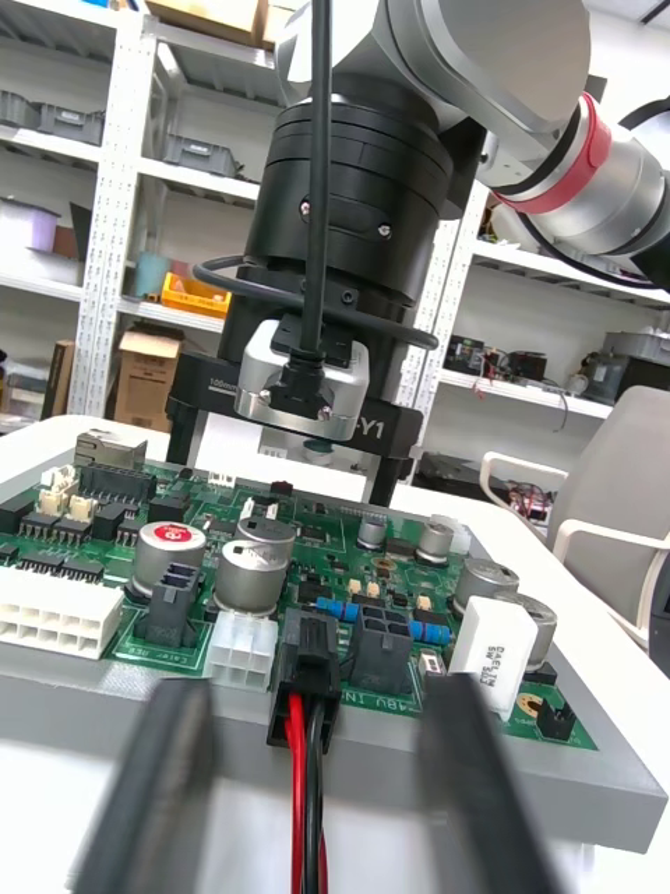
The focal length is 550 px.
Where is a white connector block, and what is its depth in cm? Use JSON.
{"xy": [57, 616], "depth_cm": 12.0}
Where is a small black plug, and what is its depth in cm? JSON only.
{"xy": [307, 672], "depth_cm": 11.4}
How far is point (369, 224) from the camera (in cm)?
23.1
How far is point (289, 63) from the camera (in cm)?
26.9
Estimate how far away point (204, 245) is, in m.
2.589
